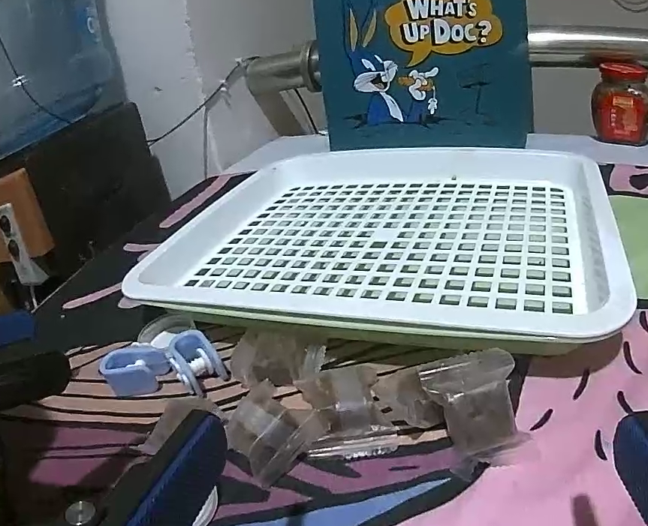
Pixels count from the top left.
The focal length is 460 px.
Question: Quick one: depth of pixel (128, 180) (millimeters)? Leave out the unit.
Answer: 618

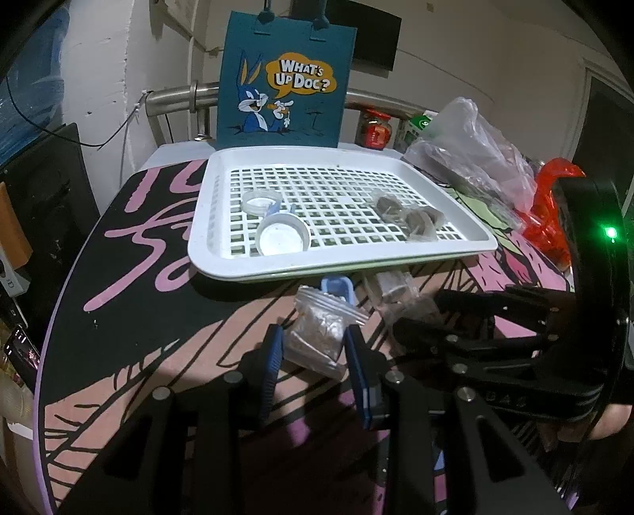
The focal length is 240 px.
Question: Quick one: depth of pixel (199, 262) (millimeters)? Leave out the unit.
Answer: 143

